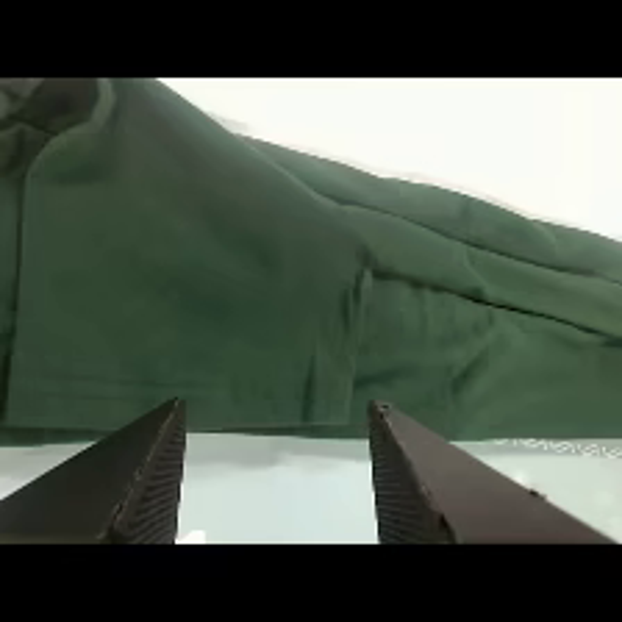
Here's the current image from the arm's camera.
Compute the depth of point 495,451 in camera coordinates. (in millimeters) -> 456 mm
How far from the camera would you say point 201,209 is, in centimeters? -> 33.0 cm
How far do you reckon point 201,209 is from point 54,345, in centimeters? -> 9.7 cm
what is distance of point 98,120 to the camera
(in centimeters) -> 30.4 cm
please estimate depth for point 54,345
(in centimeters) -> 29.1 cm
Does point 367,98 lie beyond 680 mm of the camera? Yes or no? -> no
